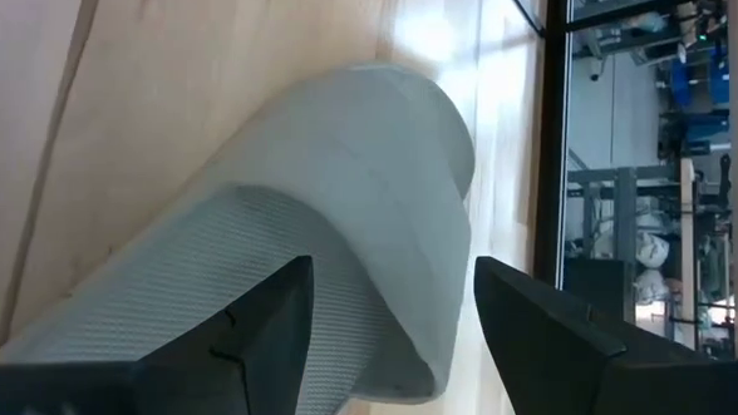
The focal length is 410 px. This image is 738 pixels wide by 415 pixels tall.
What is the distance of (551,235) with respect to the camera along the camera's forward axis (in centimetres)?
36.6

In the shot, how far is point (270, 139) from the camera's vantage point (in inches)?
5.46

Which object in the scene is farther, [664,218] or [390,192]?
[664,218]

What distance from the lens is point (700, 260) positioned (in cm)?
238.9

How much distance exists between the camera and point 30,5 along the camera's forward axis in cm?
10.3

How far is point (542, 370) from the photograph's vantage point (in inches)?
3.00

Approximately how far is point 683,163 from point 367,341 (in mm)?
2950

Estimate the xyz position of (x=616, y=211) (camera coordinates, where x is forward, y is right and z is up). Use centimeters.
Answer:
(256.9, 155.8, -2.4)

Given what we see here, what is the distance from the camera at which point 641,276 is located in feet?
8.457

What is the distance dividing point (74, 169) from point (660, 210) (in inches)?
124.40

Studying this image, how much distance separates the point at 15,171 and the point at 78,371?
94 millimetres

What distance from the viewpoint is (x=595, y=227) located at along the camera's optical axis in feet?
9.265

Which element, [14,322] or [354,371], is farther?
[354,371]

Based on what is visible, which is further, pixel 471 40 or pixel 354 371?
pixel 471 40

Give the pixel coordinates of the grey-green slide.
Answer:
[330, 242]

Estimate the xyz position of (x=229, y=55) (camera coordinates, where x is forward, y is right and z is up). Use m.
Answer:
(0.145, -0.050, 0.054)

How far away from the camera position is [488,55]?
1.003ft

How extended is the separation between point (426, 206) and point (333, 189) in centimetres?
3.9
